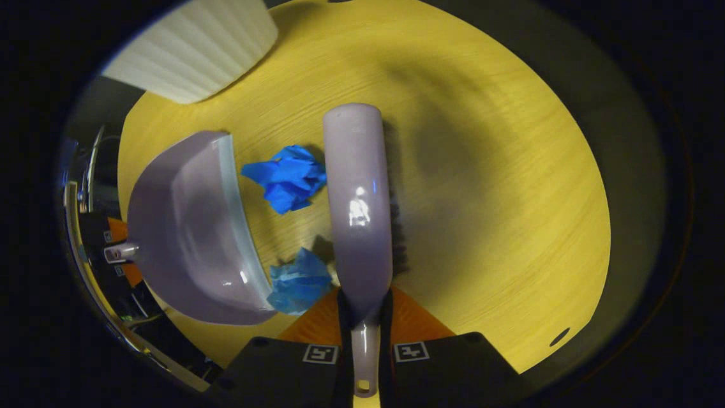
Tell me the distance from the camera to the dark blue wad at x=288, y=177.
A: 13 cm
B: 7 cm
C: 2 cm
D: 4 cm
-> A
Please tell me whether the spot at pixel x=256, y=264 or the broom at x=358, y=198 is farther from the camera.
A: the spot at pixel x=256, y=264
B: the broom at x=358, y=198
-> A
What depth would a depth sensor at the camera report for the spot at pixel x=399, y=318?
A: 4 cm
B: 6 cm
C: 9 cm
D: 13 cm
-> C
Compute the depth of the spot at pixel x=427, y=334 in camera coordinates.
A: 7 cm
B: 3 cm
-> A
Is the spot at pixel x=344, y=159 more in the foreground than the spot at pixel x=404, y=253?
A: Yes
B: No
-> A
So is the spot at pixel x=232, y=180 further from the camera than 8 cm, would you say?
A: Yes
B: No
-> A
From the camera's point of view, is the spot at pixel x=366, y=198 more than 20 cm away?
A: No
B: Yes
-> A
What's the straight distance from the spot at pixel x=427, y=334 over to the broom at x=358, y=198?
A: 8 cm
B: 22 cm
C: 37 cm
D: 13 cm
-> A
